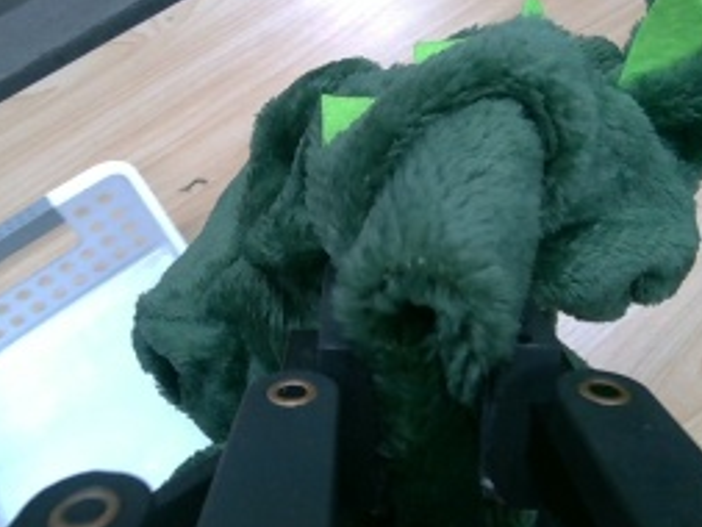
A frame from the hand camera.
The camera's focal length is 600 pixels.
what is distance of the spot at [425, 400] to the camera
Answer in a sentence.
Answer: Looking through the camera, the spot at [425, 400] is about 83 millimeters away.
Estimate depth: the spot at [231, 367]. Answer in a sentence.
Answer: From where the picture was taken, the spot at [231, 367] is about 128 millimeters away.
Estimate, in the real 3D scene, the distance from the spot at [645, 167] to the spot at [156, 409]. Reply in plain English.
Answer: Straight-line distance, the spot at [645, 167] to the spot at [156, 409]: 304 millimeters.
Is the spot at [228, 87] nearer to the point the photo was taken from than the spot at [109, 212]?
Answer: no
I need the depth offset of the spot at [23, 12] relative to the spot at [156, 409], please. Answer in a sentence.
Answer: The distance from the camera to the spot at [23, 12] exceeds that to the spot at [156, 409] by 1016 millimeters.
What is the depth value of the spot at [645, 167]? Tell me briefly.
Answer: The spot at [645, 167] sits 91 millimeters from the camera.
